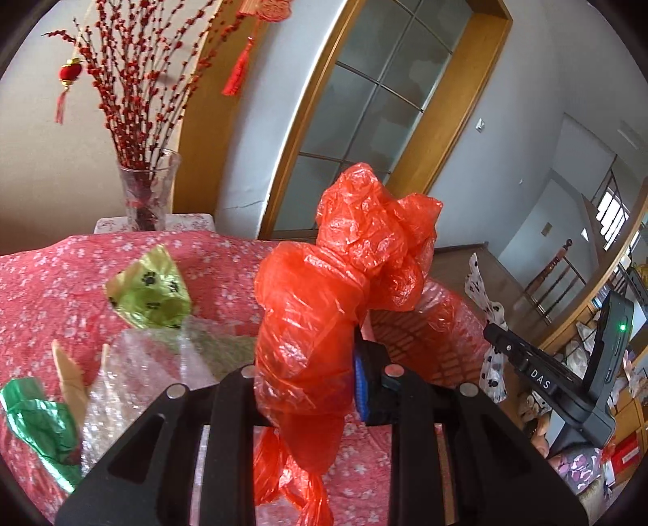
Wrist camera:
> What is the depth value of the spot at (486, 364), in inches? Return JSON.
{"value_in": 8}
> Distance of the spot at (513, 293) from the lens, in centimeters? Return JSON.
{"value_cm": 265}
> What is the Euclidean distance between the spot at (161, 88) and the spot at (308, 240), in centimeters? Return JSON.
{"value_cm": 126}
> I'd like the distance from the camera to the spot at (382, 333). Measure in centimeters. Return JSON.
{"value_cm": 49}
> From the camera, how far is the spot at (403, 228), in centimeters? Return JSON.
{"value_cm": 11}
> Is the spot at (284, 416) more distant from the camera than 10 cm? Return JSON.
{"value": false}
